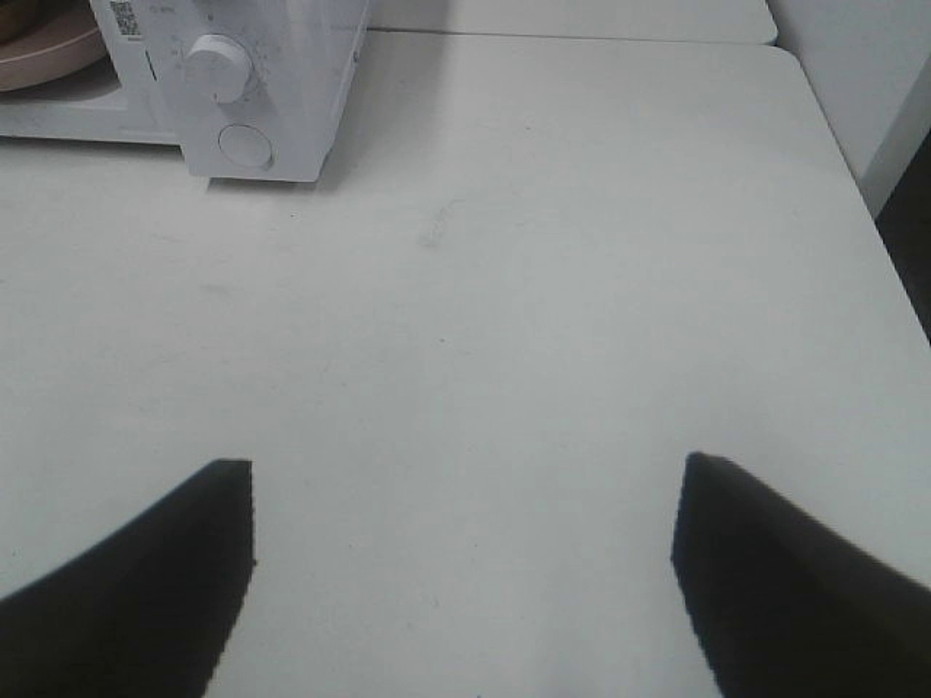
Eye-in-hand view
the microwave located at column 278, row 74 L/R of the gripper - Left
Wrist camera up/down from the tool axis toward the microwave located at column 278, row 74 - Up
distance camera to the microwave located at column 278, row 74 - 455 millimetres
